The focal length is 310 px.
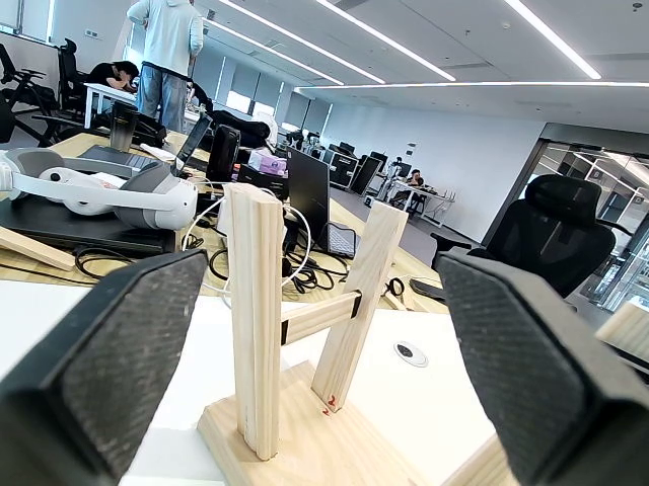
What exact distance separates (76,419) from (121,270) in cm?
3.0

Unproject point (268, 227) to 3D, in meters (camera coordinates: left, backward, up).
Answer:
(0.027, -0.152, 0.011)

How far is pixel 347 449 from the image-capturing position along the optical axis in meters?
0.27

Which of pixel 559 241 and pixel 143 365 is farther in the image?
pixel 559 241

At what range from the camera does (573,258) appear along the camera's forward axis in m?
1.22

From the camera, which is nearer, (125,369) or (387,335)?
(125,369)

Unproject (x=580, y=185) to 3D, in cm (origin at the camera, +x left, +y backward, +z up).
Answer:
(-97.7, -116.5, 24.4)

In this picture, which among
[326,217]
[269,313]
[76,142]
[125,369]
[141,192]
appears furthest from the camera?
[76,142]

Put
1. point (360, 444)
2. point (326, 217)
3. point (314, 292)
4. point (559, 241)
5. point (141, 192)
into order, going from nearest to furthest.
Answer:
point (360, 444)
point (141, 192)
point (314, 292)
point (326, 217)
point (559, 241)

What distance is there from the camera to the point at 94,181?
0.52m

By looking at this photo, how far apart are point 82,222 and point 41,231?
0.226 ft

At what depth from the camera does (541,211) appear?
4.596 ft

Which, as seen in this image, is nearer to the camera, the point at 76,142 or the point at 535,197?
the point at 76,142

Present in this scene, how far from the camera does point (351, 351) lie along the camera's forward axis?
0.948ft

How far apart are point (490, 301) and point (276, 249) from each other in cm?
11.1

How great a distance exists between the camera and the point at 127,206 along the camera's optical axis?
494 millimetres

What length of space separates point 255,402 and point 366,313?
4.31 inches

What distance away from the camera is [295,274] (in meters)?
0.57

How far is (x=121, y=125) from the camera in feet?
3.54

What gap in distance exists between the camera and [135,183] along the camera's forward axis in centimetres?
49.7

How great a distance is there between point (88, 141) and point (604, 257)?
74.58 inches

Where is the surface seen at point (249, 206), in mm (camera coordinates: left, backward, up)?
(35, -148, 21)

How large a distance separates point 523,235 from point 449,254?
164.5cm
